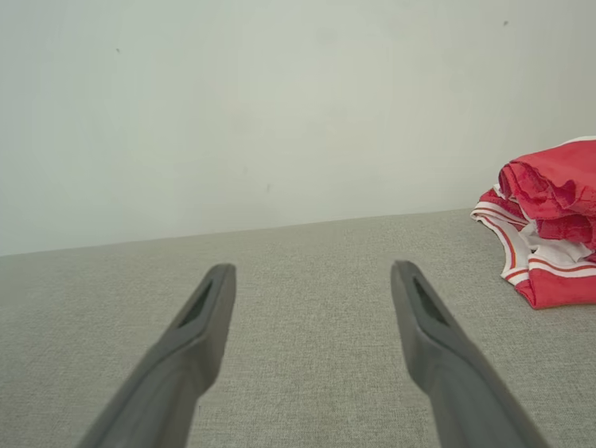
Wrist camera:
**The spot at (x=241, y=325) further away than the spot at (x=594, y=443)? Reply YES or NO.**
YES.

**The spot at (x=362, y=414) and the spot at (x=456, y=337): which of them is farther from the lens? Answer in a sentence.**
It's the spot at (x=362, y=414).

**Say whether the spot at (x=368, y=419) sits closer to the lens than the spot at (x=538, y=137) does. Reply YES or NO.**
YES.

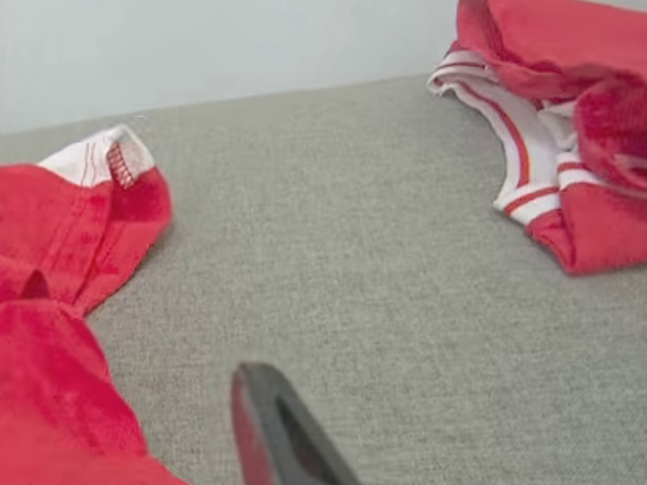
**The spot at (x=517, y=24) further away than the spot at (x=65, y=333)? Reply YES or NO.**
YES.

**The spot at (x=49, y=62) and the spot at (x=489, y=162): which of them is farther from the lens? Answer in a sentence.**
It's the spot at (x=49, y=62).

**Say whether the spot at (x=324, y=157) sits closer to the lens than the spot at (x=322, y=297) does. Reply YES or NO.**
NO.

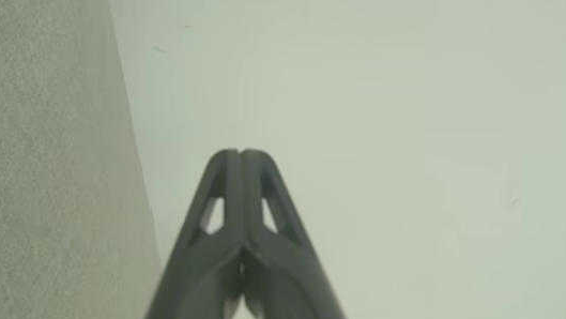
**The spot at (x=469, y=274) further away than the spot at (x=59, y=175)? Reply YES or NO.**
YES.

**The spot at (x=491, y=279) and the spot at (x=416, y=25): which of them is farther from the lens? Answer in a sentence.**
It's the spot at (x=491, y=279).

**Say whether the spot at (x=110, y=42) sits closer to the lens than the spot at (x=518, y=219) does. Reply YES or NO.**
YES.

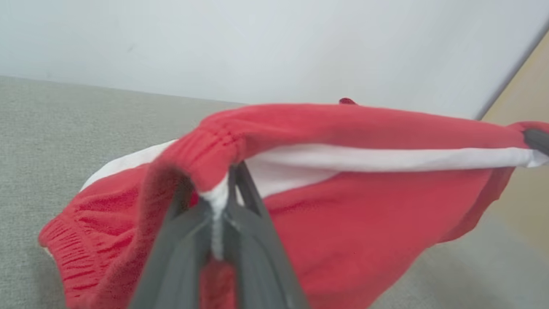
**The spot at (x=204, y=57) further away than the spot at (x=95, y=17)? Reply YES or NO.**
YES.

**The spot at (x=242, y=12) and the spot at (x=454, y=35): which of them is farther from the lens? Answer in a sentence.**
It's the spot at (x=454, y=35).

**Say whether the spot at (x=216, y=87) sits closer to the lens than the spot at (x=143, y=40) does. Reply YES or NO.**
NO.

